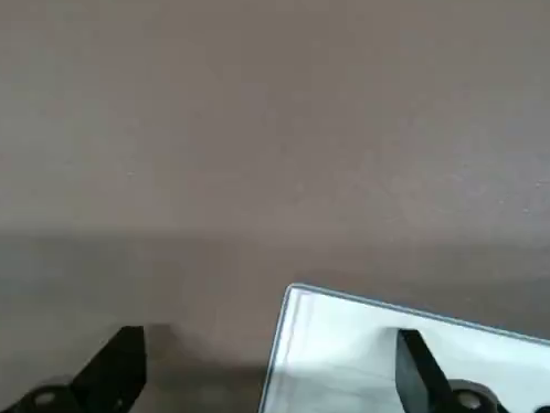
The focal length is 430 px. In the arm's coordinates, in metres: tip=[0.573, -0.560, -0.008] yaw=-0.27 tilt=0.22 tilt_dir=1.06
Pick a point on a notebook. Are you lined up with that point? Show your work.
Notebook: pixel (329, 398)
Spot straight below the gripper: (273, 333)
Error right in the image ≈ 0.020 m
Error up in the image ≈ -0.018 m
Image right, in the arm's axes = (cos(yaw), sin(yaw)) = (cos(-0.27), sin(-0.27)) = (0.964, -0.267)
Image up, in the arm's axes = (-sin(yaw), cos(yaw)) = (0.267, 0.964)
Move = error right * image right + error up * image up = 0.020 * (0.964, -0.267) + (-0.018) * (0.267, 0.964) = (0.014, -0.023) m
New position = tip + move = (0.573, -0.560) + (0.014, -0.023) = (0.587, -0.583) m
Distance to move = sqrt(0.014^2 + (-0.023)^2) = 0.027 m
Lined up (within 0.02 m)? 0.027 >= 0.02, so no
